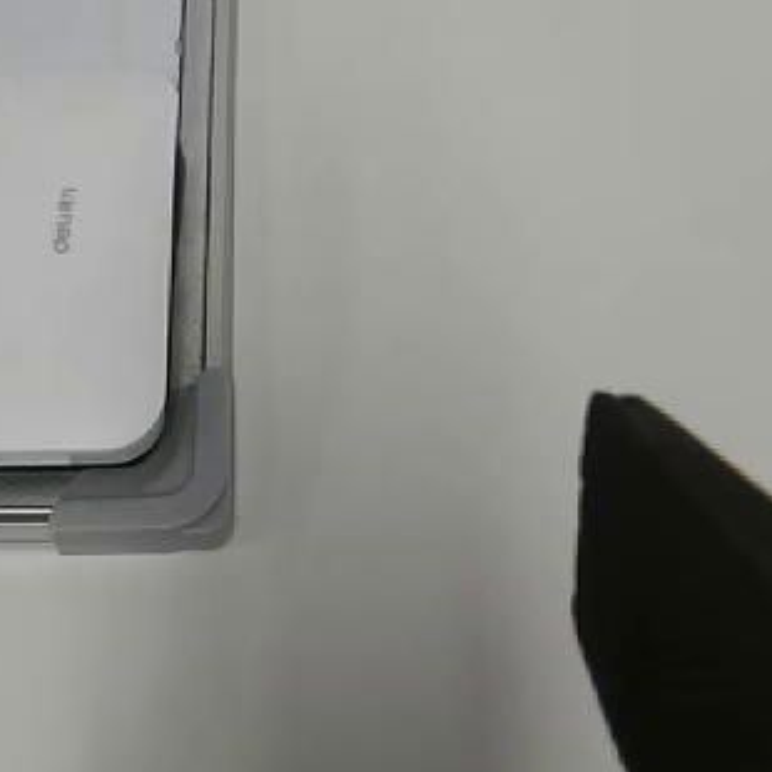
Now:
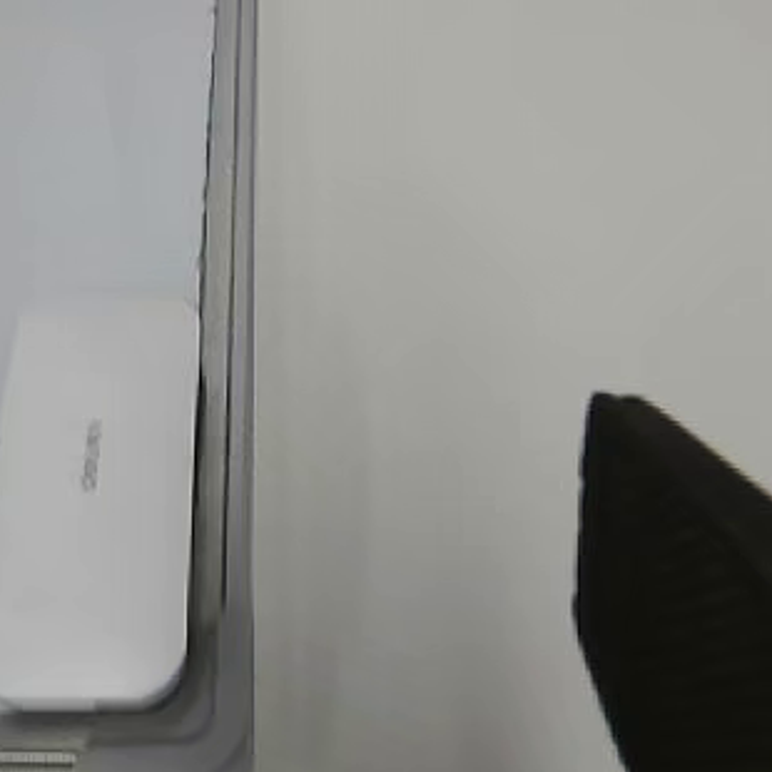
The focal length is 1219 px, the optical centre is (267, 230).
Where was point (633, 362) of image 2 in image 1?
[630, 139]
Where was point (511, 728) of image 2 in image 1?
[498, 486]
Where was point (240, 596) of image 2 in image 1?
[220, 362]
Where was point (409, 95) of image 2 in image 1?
out of view
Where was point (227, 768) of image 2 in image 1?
[207, 520]
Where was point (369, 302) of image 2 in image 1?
[356, 83]
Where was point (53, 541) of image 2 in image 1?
[25, 302]
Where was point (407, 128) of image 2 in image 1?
out of view
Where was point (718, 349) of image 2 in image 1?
[718, 126]
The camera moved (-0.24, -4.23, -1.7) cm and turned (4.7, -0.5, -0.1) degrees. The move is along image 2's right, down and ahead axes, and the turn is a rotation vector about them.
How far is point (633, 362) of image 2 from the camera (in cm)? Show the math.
Match in image 1: (630, 139)
Lens distortion: small
With the camera's turn undone = (630, 139) rotated by (-4.7, 0.5, 0.1) degrees = (641, 240)
Disparity in y = 240 - 362 = -122 px
Pixels from centre = 240 - 230 = 10 px
Depth = (focal length * move down - pixels from centre * move ahead) / disparity = (1219 * (-4.23) - 10 * (-1.7)) / (-122) = (-5156.37 - (-17)) / (-122) = -5139.37 / (-122) = 42.1 cm
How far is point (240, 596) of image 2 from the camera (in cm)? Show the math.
Match in image 1: (220, 362)
Lens distortion: small
With the camera's turn undone = (220, 362) rotated by (-4.7, 0.5, 0.1) degrees = (230, 464)
Disparity in y = 464 - 596 = -132 px
Pixels from centre = 464 - 230 = 234 px
Depth = (focal length * move down - pixels from centre * move ahead) / disparity = (1219 * (-4.23) - 234 * (-1.7)) / (-132) = (-5156.37 - (-397.8)) / (-132) = -4758.57 / (-132) = 36.0 cm
